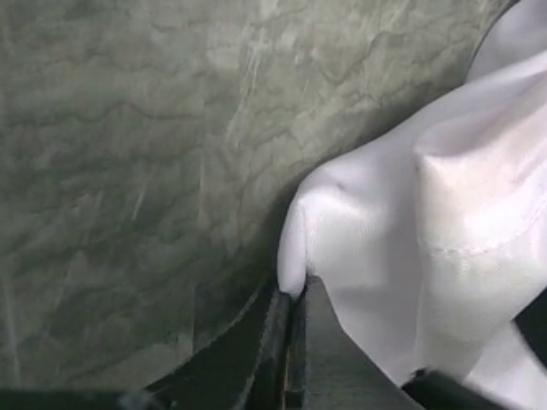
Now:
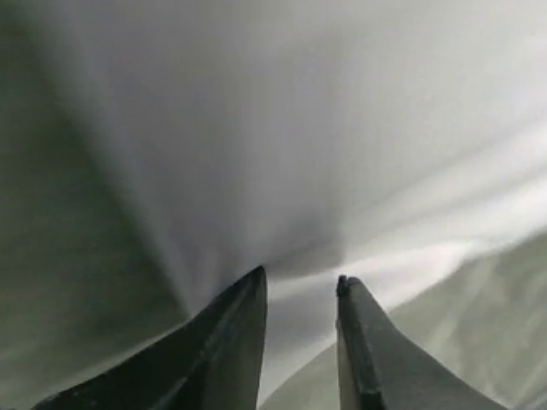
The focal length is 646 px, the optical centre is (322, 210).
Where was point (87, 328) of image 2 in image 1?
moved
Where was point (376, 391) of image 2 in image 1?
on the gripper
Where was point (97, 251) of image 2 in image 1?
moved
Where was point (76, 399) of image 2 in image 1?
on the gripper
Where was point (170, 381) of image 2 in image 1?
on the gripper
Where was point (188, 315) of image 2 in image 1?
on the gripper
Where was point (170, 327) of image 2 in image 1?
on the gripper
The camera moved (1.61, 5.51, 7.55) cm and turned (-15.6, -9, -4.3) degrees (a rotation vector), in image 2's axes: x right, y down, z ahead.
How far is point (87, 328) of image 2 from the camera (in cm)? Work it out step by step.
In image 1: it moved, so can't triangulate
Estimated depth ≈ 13.2 cm
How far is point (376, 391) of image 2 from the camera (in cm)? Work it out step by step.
In image 1: it moves with the camera, so can't triangulate
Estimated depth ≈ 8.2 cm
